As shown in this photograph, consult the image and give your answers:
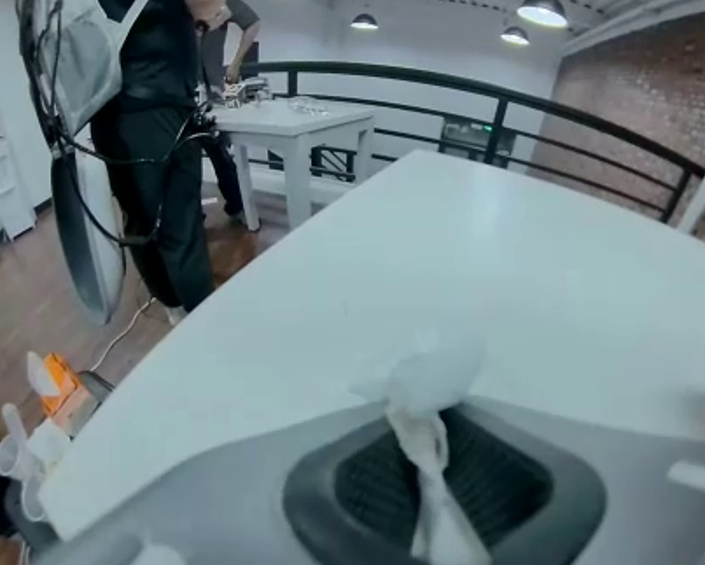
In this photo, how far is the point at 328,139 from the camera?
74.3 centimetres

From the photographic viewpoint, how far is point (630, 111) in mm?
1400

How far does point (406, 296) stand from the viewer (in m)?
0.163

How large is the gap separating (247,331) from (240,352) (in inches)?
0.53

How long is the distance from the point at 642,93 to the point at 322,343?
356.0 cm

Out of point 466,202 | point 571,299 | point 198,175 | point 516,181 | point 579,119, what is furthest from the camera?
point 579,119

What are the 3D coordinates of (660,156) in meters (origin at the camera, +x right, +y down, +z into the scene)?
(1.809, -0.779, 0.773)

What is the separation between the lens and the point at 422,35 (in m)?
3.725

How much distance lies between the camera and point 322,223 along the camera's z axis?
229 millimetres

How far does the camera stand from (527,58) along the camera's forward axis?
322.0cm

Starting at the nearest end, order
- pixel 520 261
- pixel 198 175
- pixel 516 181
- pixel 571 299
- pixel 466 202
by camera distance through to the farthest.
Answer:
1. pixel 571 299
2. pixel 520 261
3. pixel 466 202
4. pixel 516 181
5. pixel 198 175

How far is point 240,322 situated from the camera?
0.146 meters

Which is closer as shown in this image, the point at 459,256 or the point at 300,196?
the point at 459,256

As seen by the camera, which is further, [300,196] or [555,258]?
[300,196]

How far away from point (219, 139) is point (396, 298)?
0.763m

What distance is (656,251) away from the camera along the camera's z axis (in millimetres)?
202

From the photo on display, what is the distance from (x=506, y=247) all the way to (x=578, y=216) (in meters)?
0.189

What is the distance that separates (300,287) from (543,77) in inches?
244.40

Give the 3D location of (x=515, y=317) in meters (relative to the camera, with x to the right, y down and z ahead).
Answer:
(0.101, 0.024, 0.144)

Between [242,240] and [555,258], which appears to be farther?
[242,240]

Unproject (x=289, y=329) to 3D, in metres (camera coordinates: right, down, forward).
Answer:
(-0.034, 0.025, 0.142)

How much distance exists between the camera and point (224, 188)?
4.769 feet

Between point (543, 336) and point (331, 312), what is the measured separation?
0.128 metres
